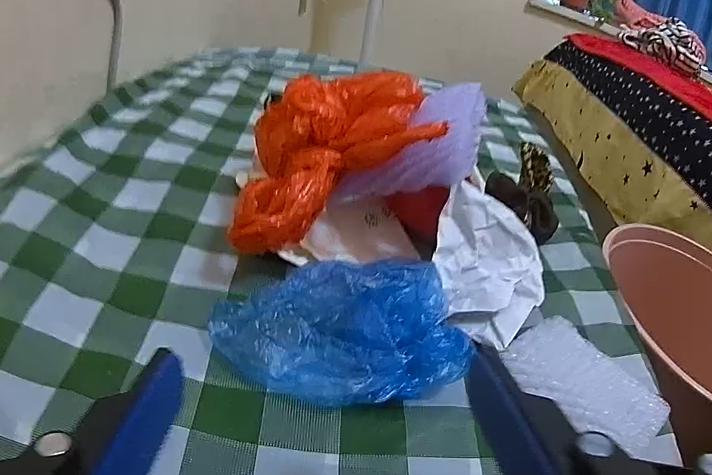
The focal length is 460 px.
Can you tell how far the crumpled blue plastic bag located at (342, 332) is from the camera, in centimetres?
About 19.7 centimetres.
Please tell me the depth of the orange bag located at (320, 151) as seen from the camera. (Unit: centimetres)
Looks like 25.2 centimetres.
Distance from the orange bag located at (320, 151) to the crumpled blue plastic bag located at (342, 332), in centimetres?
They're about 10.5 centimetres apart.
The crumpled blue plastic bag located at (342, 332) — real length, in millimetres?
Estimated 108 millimetres.
